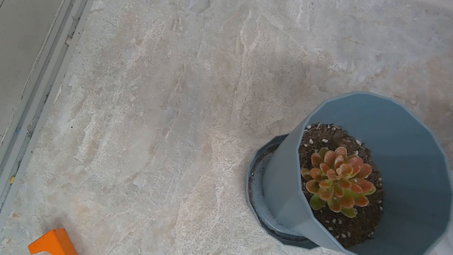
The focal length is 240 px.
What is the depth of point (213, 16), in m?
0.381
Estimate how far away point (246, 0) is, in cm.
39.3
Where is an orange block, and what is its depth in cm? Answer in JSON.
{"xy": [54, 244], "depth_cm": 25.9}
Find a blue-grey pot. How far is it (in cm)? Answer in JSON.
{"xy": [408, 156], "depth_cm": 23.5}
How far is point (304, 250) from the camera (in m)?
0.305
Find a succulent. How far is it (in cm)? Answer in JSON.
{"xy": [337, 185], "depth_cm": 23.2}
